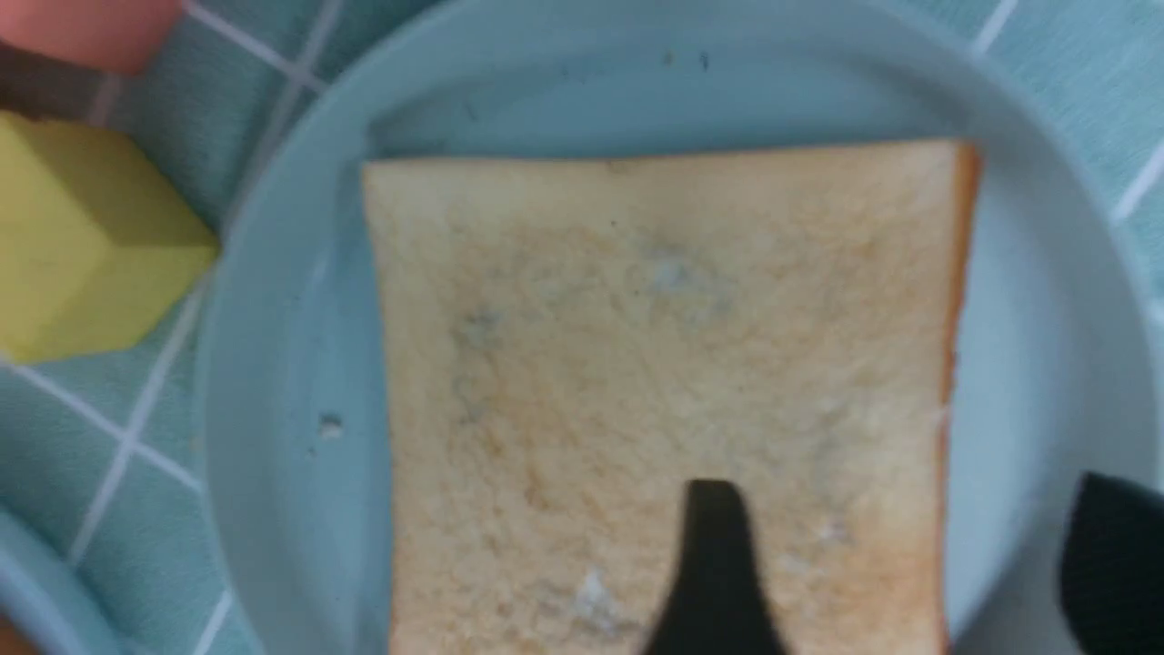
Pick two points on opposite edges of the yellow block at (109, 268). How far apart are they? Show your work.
Physical size ≈ 4.9 cm
Opposite edges: (109, 131), (109, 350)
Size in pixels = 350 − 131 = 219 px
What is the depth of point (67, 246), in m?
0.161
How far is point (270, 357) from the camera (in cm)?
18.6
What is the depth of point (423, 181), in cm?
16.4
